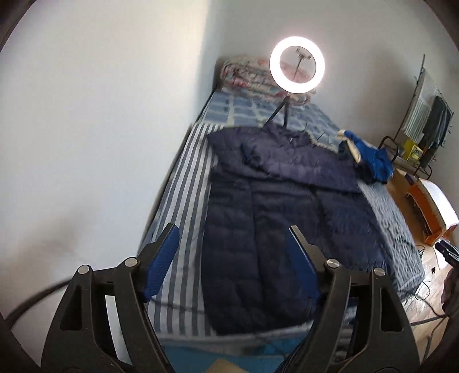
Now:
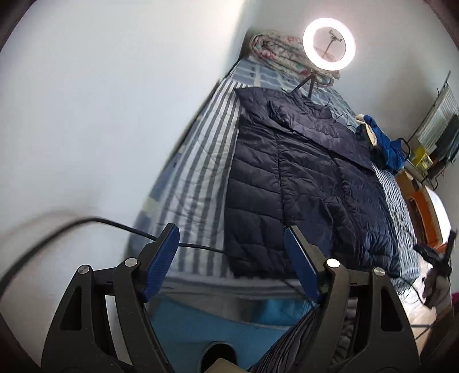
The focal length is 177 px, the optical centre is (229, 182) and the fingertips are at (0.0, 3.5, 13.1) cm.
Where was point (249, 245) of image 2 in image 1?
[227, 309]
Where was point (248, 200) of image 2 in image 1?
[223, 266]
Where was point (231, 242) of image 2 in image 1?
[210, 307]
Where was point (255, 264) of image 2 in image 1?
[236, 324]
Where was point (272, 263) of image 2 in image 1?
[251, 320]
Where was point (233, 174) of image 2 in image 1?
[207, 240]
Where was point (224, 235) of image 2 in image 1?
[204, 300]
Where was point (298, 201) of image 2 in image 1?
[275, 256]
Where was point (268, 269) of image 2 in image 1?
[249, 326]
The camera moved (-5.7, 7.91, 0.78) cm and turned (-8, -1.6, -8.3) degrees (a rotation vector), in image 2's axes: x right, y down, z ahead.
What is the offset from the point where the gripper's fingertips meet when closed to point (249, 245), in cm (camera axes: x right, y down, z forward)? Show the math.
Same point in image 1: (227, 309)
Lens distortion: too large to triangulate
Estimated depth: about 27.2 cm
Right of the camera: about 3.2 cm
Down from the camera: about 10.2 cm
From the fingertips = (right, down, depth) - fingertips = (3.2, 10.2, 27.2) - (0.0, 3.5, 13.1) = (3.2, 6.7, 14.1) cm
Between the fingers? no
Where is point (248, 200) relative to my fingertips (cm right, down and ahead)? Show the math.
Same point in image 1: (223, 266)
Lens distortion: too large to triangulate
Estimated depth: about 31.9 cm
Right of the camera = (x - centre x) * depth / focal length = (248 - 229) * 31.9 / 177 = 3.4 cm
Down from the camera = (y - centre y) * depth / focal length = (200 - 182) * 31.9 / 177 = 3.2 cm
From the fingertips = (right, down, depth) - fingertips = (3.4, 3.2, 31.9) - (0.0, 3.5, 13.1) = (3.4, -0.3, 18.8) cm
Between the fingers? no
